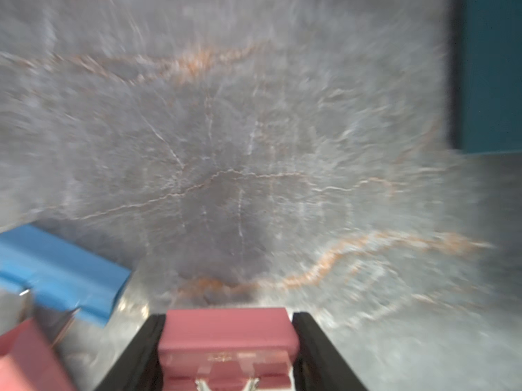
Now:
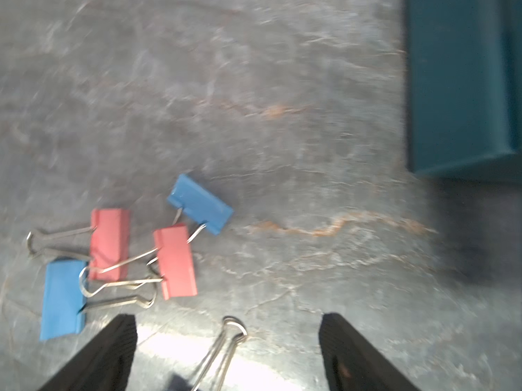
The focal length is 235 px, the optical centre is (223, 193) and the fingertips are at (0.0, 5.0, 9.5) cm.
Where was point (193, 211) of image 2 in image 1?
[53, 291]
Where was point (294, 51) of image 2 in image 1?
out of view
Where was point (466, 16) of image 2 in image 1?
out of view
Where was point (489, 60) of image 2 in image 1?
out of view
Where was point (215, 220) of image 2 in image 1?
[96, 300]
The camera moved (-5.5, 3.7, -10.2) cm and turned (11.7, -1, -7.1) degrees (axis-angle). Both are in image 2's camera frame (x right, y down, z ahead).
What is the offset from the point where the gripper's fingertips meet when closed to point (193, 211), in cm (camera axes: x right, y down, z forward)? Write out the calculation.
Match in image 1: (53, 291)
Lens distortion: small
With the camera's turn undone = (53, 291) rotated by (-11.7, 1, 7.1) degrees = (27, 327)
Shift in x = 27 − 193 = -166 px
Pixels from centre = 27 − 223 = -196 px
Depth = (focal length × move right − pixels from centre × move ahead) / shift = (235 × (-5.5) − (-196) × (-10.2)) / (-166) = (-1292.5 − 1999.2) / (-166) = -3291.7 / (-166) = 19.8 cm
Right of the camera = (x − centre x) × depth / focal length = (193 − 223) × 19.8 / 235 = -2.5 cm
Down from the camera = (y − centre y) × depth / focal length = (211 − 193) × 19.8 / 235 = 1.5 cm
From the fingertips = (right, down, depth) − fingertips = (-2.5, 1.5, 19.8) − (0.0, 5.0, 9.5) = (-2.5, -3.5, 10.3) cm
Is that point where the fingertips would close? no
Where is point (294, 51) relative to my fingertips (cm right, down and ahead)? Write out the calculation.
Match in image 1: out of view, so can't triangulate
Estimated depth ≈ 22.9 cm
Right of the camera ≈ 6.9 cm
Down from the camera ≈ -12.9 cm
From the fingertips = (right, down, depth) − fingertips = (6.9, -12.9, 22.9) − (0.0, 5.0, 9.5) = (6.9, -17.9, 13.4) cm
Is that point where the fingertips would close? no
